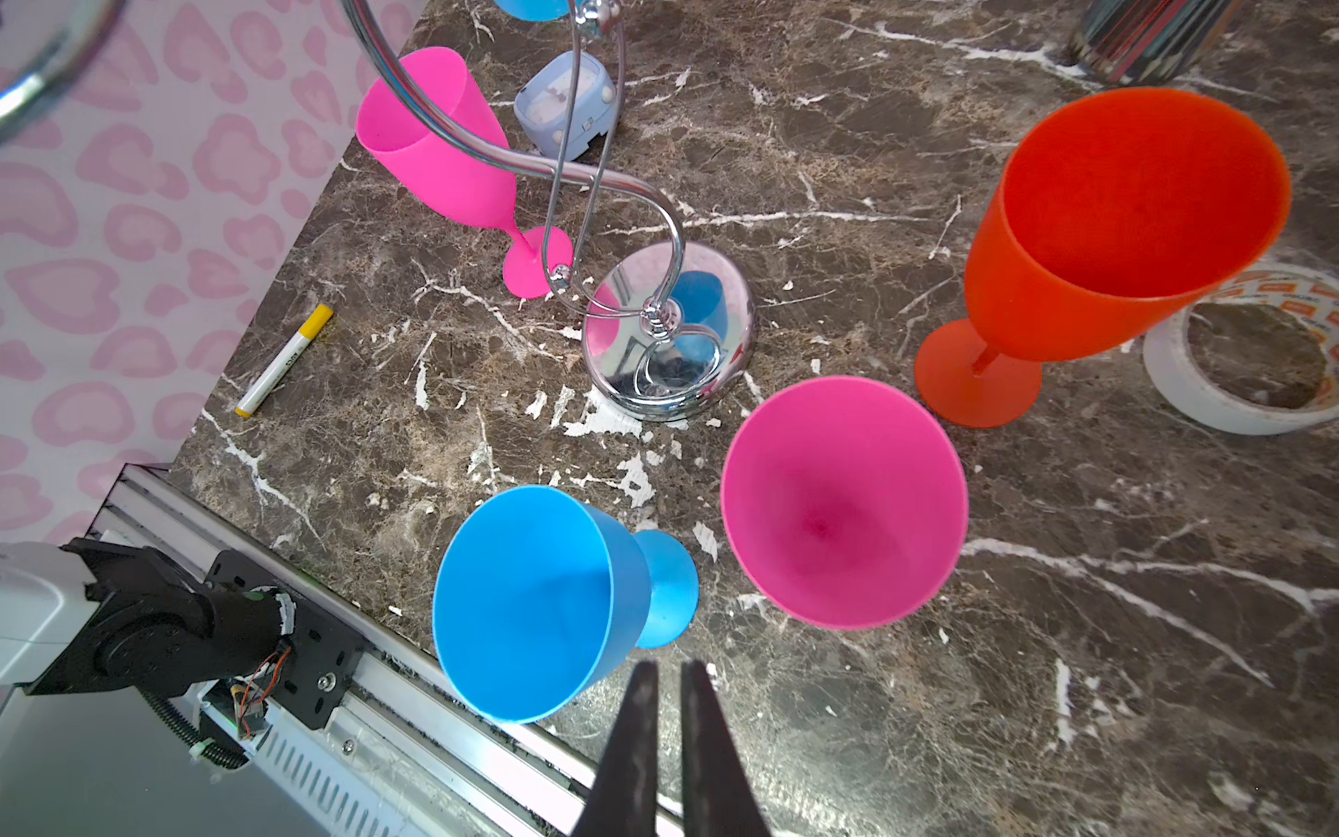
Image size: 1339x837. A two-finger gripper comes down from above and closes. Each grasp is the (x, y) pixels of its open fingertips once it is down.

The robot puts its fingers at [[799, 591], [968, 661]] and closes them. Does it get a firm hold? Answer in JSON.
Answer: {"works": false, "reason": "finger_hits_object"}

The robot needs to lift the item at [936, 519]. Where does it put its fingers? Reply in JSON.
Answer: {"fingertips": [[717, 534], [953, 578]]}

